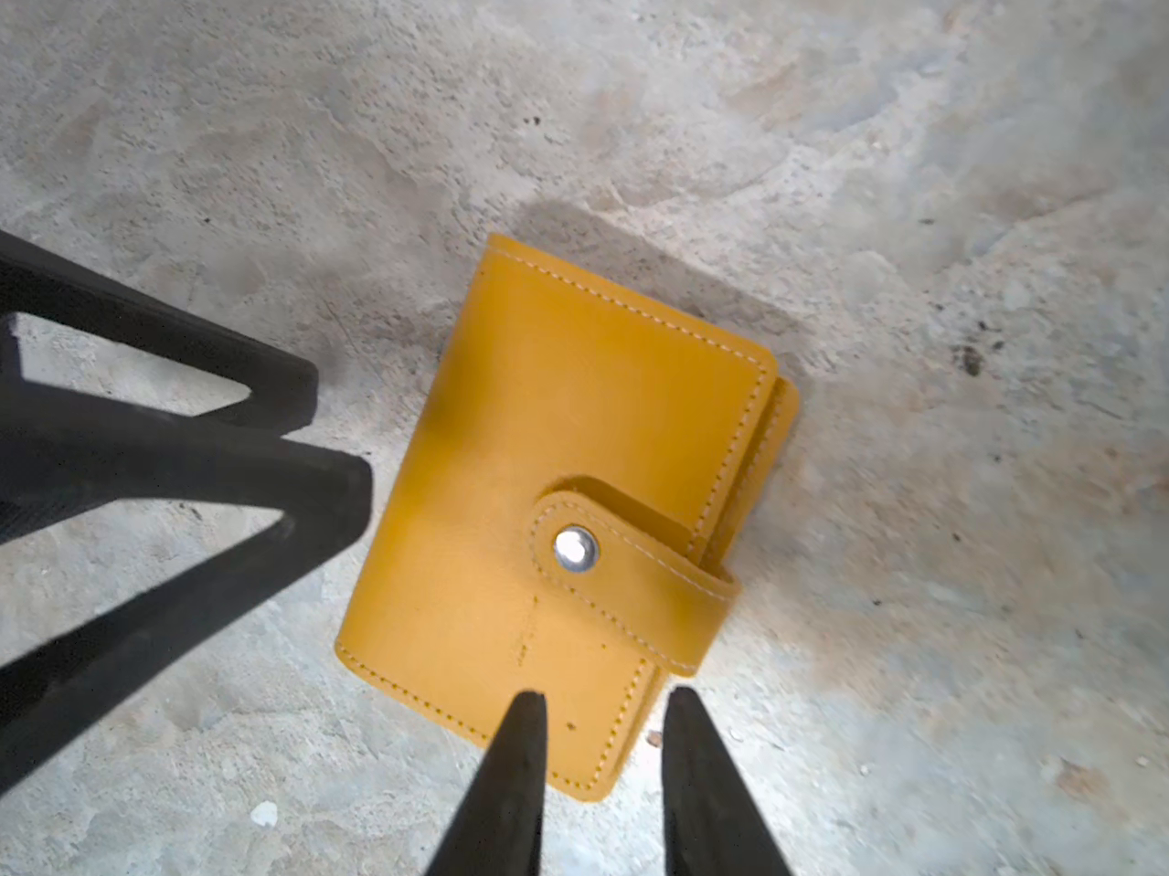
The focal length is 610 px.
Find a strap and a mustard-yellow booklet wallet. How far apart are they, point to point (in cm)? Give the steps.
Strap: pixel (646, 589), depth: about 13.1 cm
Mustard-yellow booklet wallet: pixel (603, 426), depth: about 13.5 cm
Difference in the image plane: about 3.3 cm
Depth difference = 13.5 - 13.1 = 0.4 cm
Distance = sqrt(difference in the image plane^2 + depth difference^2) = sqrt(3.3^2 + 0.4^2) = 3.3 cm
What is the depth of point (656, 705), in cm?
15.0
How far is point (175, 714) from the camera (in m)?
0.187
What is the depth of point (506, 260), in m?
0.141
